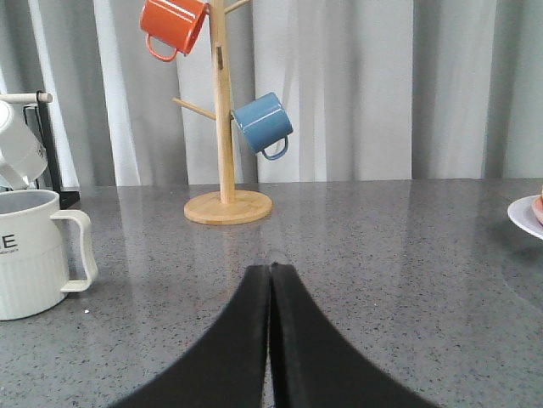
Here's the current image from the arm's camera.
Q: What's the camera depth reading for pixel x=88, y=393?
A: roughly 28.4 centimetres
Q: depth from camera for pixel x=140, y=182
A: roughly 78.4 centimetres
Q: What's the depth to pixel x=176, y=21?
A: roughly 51.8 centimetres
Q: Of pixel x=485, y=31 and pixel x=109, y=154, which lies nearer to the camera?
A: pixel x=485, y=31
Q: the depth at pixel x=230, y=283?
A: roughly 41.9 centimetres
